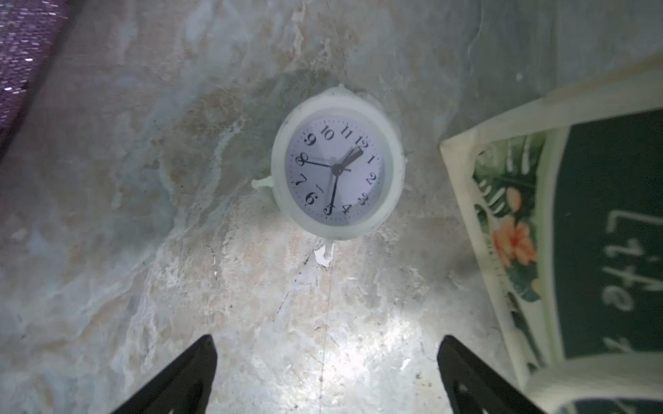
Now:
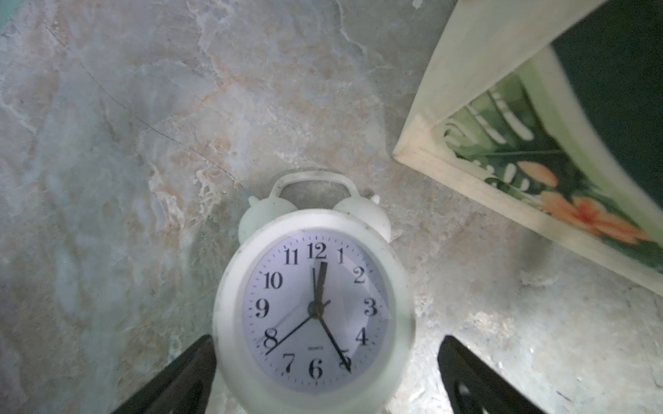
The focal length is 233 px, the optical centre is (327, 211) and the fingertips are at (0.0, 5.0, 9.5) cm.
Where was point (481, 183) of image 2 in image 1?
[471, 205]
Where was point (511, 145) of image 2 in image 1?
[513, 174]
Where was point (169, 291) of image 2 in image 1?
[259, 89]
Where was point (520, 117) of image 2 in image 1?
[530, 158]
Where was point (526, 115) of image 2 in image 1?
[534, 157]
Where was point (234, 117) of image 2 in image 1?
[372, 29]
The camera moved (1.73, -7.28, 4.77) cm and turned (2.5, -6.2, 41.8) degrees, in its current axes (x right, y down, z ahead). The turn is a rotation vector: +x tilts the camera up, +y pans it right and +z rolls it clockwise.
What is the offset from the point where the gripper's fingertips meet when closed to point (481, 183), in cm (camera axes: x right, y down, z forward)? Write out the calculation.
Same point in image 1: (471, 205)
Lens distortion: small
With the camera's turn undone = (471, 205) rotated by (-2.5, 6.2, -41.8) degrees = (464, 105)
Disparity in y = 105 − 183 = -78 px
Pixels from centre = 105 − 211 = -106 px
Depth = (focal length × move down − pixels from centre × move ahead) / disparity = (233 × (-7.28) − (-106) × 4.77) / (-78) = (-1696.24 − (-505.62)) / (-78) = -1190.62 / (-78) = 15.3 cm
Right of the camera ≈ 10.2 cm
Down from the camera ≈ -1.7 cm
From the fingertips = (right, down, depth) − fingertips = (10.2, -1.7, 15.3) − (0.0, 5.0, 9.5) = (10.2, -6.7, 5.8) cm
Is that point where the fingertips would close? no
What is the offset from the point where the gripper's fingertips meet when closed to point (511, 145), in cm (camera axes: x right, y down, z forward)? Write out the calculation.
Same point in image 1: (513, 174)
Lens distortion: small
With the camera's turn undone = (513, 174) rotated by (-2.5, 6.2, -41.8) degrees = (476, 50)
Disparity in y = 50 − 145 = -95 px
Pixels from centre = 50 − 211 = -161 px
Depth = (focal length × move down − pixels from centre × move ahead) / disparity = (233 × (-7.28) − (-161) × 4.77) / (-95) = (-1696.24 − (-767.97)) / (-95) = -928.27 / (-95) = 9.8 cm
Right of the camera ≈ 7.8 cm
Down from the camera ≈ -2.6 cm
From the fingertips = (right, down, depth) − fingertips = (7.8, -2.6, 9.8) − (0.0, 5.0, 9.5) = (7.8, -7.6, 0.3) cm
Is that point where the fingertips would close? no
